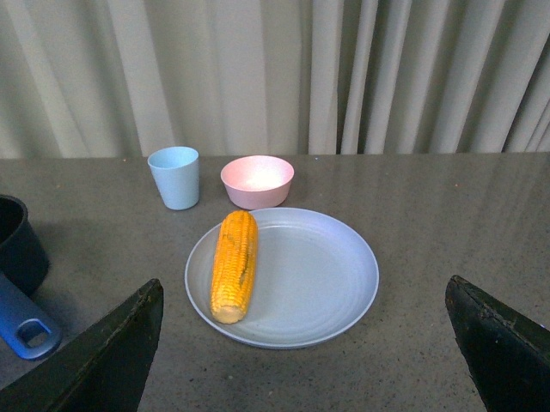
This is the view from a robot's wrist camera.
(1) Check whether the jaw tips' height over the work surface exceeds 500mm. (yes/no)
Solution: No.
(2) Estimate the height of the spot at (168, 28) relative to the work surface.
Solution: 238mm.
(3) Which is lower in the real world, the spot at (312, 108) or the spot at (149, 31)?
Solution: The spot at (312, 108).
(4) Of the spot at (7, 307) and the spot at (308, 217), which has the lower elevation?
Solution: The spot at (308, 217).
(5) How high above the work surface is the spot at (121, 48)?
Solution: 212mm.
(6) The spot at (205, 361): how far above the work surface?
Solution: 0mm.
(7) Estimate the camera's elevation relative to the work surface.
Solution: 305mm.
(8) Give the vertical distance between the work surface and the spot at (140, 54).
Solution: 202mm.
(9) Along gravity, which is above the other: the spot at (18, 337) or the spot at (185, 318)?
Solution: The spot at (18, 337).
